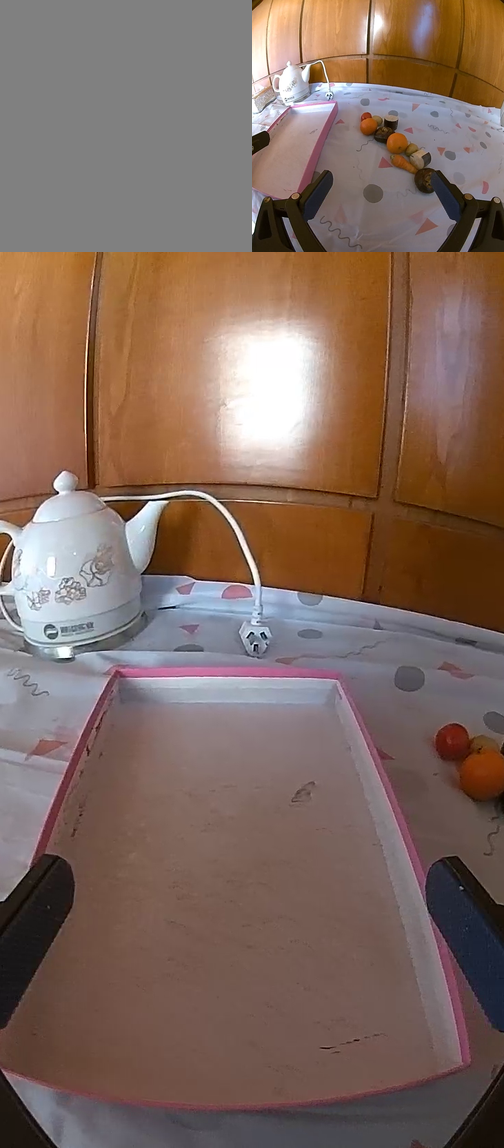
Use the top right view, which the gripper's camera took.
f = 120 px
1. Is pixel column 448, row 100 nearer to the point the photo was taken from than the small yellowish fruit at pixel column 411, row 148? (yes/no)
No
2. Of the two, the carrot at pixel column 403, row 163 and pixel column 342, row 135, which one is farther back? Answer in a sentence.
When the carrot at pixel column 403, row 163 and pixel column 342, row 135 are compared by camera distance, the farther is pixel column 342, row 135.
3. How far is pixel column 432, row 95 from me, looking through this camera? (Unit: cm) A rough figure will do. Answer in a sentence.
Seen from the camera, pixel column 432, row 95 lies at a depth of 47 centimeters.
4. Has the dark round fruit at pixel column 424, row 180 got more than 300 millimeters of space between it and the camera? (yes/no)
No
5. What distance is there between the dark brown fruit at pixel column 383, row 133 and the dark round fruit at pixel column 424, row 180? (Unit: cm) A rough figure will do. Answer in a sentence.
A string stretched from the dark brown fruit at pixel column 383, row 133 to the dark round fruit at pixel column 424, row 180 would measure 12 centimeters.
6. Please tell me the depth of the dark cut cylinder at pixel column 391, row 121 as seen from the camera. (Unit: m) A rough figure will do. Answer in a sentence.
The dark cut cylinder at pixel column 391, row 121 appears at a camera distance of 0.28 meters.
